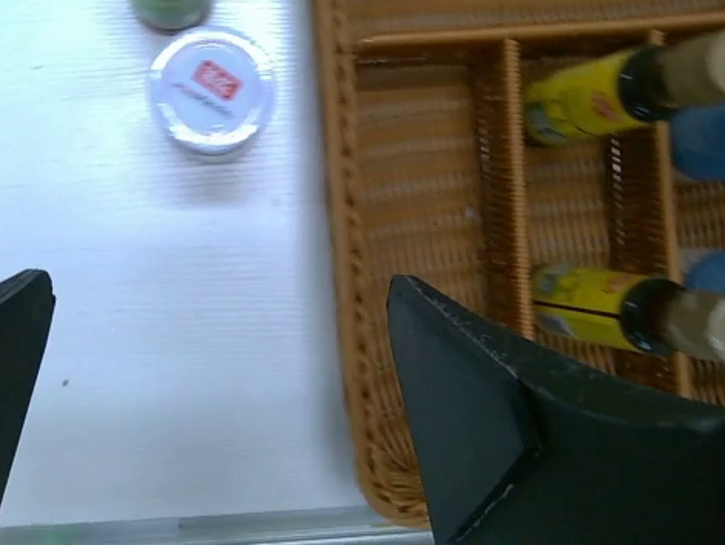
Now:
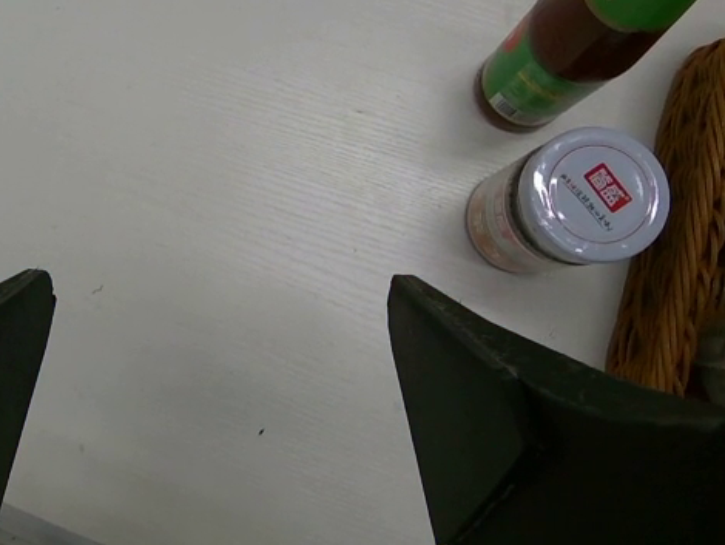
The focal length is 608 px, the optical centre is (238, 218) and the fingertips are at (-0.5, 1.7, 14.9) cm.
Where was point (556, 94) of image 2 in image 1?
[178, 0]
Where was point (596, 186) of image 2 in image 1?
[207, 83]
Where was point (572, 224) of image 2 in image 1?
[200, 125]
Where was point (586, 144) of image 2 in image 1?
[183, 49]
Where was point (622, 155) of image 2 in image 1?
[220, 45]
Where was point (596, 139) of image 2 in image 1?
[191, 41]
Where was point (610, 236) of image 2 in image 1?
[235, 122]
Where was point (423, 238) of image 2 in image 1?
[139, 162]
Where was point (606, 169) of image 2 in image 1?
[211, 64]
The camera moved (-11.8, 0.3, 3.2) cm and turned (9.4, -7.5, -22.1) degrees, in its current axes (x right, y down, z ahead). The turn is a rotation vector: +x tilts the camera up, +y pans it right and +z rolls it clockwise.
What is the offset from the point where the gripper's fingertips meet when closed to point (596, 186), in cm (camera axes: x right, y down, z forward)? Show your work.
Same point in image 1: (207, 83)
Lens distortion: small
Without the rotation = (207, 83) rotated by (-9.4, 7.5, 22.1) degrees = (318, 195)
Disparity in x = 318 - 596 = -278 px
Pixels from centre = 318 - 238 = 80 px
Depth = (focal length × move right - pixels from centre × move ahead) / disparity = (608 × (-11.8) - 80 × 3.2) / (-278) = (-7174.4 - 256) / (-278) = -7430.4 / (-278) = 26.7 cm
Right of the camera ≈ 15.9 cm
Down from the camera ≈ -1.5 cm
From the fingertips = (right, down, depth) - fingertips = (15.9, -1.5, 26.7) - (-0.5, 1.7, 14.9) = (16.4, -3.2, 11.8) cm
Is that point where the fingertips would close? no
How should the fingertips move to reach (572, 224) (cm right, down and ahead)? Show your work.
Same point in image 1: (200, 125)
Lens distortion: small
Without the rotation = (200, 125) rotated by (-9.4, 7.5, 22.1) degrees = (296, 231)
Disparity in x = 296 - 572 = -276 px
Pixels from centre = 296 - 238 = 58 px
Depth = (focal length × move right - pixels from centre × move ahead) / disparity = (608 × (-11.8) - 58 × 3.2) / (-276) = (-7174.4 - 185.6) / (-276) = -7360 / (-276) = 26.7 cm
Right of the camera = (x - centre x) × depth / focal length = (572 - 238) × 26.7 / 608 = 14.7 cm
Down from the camera = (y - centre y) × depth / focal length = (224 - 218) × 26.7 / 608 = 0.3 cm
From the fingertips = (right, down, depth) - fingertips = (14.7, 0.3, 26.7) - (-0.5, 1.7, 14.9) = (15.2, -1.4, 11.8) cm
Is that point where the fingertips would close? no
